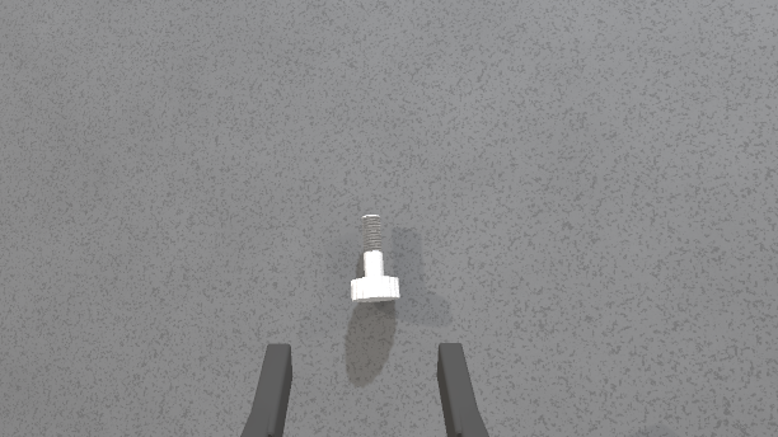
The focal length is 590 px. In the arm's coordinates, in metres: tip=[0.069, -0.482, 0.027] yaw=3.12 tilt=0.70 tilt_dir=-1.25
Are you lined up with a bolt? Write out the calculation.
Bolt: pixel (374, 268)
Where the gripper would land if it went straight down: (398, 358)
Gap right in the image ≈ -0.006 m
Gap up in the image ≈ 0.035 m
Image right, in the arm's axes = (cos(yaw), sin(yaw)) = (cos(3.12), sin(3.12)) = (-1.000, 0.022)
Image up, in the arm's axes = (-sin(yaw), cos(yaw)) = (-0.022, -1.000)
Move = gap right * image right + gap up * image up = -0.006 * (-1.000, 0.022) + 0.035 * (-0.022, -1.000) = (0.005, -0.035) m
Target = tip + move = (0.069, -0.482) + (0.005, -0.035) = (0.074, -0.517) m
Length of the move = sqrt(0.005^2 + (-0.035)^2) = 0.035 m
Lined up (within 0.02 m)? 0.035 >= 0.02, so no
